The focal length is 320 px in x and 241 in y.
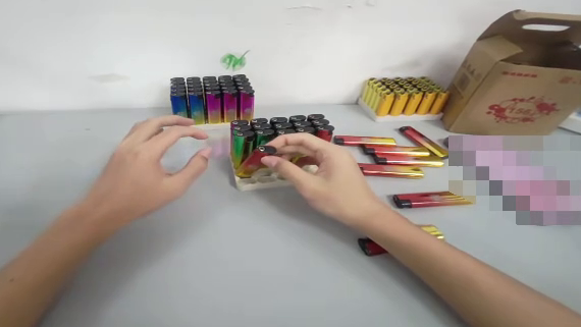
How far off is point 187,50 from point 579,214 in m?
0.519

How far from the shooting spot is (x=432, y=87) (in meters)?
0.513

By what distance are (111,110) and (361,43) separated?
413 millimetres

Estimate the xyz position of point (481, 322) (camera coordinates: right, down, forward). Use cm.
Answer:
(12.6, 13.7, 27.1)

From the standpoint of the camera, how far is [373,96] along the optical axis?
1.681 feet

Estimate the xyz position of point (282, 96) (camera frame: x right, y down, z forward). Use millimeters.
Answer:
(-13, -149, 531)

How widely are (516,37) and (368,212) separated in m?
0.375

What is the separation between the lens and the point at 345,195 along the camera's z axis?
0.300m

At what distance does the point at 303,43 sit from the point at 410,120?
0.761 ft

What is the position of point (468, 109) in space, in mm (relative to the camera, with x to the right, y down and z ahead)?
(248, -103, 478)

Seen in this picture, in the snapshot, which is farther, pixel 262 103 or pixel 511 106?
pixel 262 103

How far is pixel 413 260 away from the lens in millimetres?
292

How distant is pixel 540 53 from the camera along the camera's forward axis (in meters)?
0.469

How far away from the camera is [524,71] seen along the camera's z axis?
0.406 meters

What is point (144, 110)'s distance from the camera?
488mm

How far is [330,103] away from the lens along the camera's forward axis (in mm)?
561

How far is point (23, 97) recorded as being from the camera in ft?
1.481

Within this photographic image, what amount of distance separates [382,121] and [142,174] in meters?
0.378

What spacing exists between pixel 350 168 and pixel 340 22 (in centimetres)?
29.2
